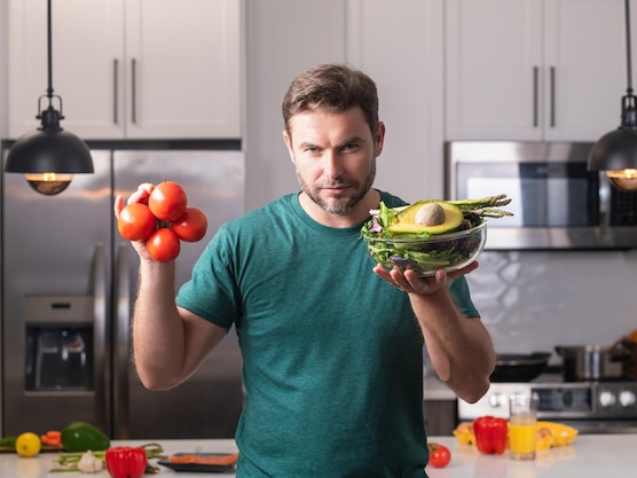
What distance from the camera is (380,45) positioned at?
4.65 meters

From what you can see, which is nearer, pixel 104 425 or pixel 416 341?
pixel 416 341

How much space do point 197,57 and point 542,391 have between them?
1939 mm

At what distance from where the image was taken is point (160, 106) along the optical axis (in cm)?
443

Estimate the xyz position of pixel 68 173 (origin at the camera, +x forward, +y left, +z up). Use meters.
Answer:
(3.12, 0.71, 0.19)

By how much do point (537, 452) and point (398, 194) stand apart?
5.71 ft

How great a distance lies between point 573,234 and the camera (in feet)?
15.3

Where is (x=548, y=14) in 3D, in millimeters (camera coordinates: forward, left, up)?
(4700, -988, 965)

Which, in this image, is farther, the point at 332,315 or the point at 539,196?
the point at 539,196

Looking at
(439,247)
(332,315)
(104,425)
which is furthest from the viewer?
(104,425)

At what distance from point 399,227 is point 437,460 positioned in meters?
1.34

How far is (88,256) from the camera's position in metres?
4.32

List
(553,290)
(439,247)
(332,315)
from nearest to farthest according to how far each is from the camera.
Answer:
1. (439,247)
2. (332,315)
3. (553,290)

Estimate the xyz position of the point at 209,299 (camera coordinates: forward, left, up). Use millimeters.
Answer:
(2088, 208, -116)

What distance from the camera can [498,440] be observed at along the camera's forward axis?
3092mm

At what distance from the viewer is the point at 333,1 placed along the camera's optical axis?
4937 millimetres

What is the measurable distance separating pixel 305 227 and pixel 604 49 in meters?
2.98

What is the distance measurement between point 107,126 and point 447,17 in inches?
59.3

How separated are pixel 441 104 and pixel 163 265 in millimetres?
3006

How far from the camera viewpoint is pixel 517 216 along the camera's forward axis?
15.4 ft

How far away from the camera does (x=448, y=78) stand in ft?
15.3

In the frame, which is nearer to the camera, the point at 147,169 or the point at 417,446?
the point at 417,446

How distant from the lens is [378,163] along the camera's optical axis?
15.4ft
